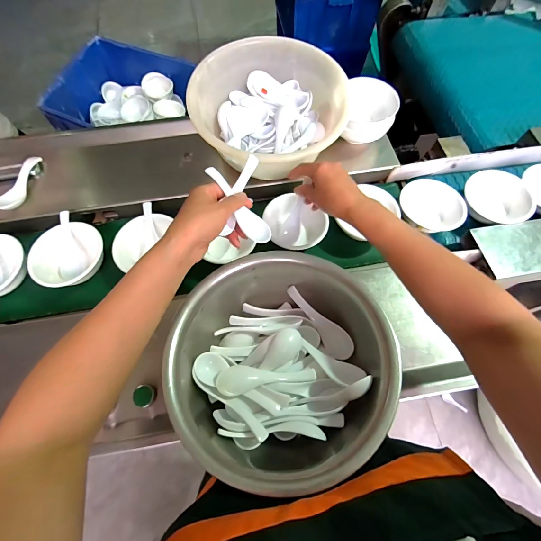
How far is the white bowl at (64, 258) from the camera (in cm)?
48.7
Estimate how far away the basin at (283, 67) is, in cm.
52.2
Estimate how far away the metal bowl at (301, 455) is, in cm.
35.0
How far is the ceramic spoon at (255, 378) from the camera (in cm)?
35.4
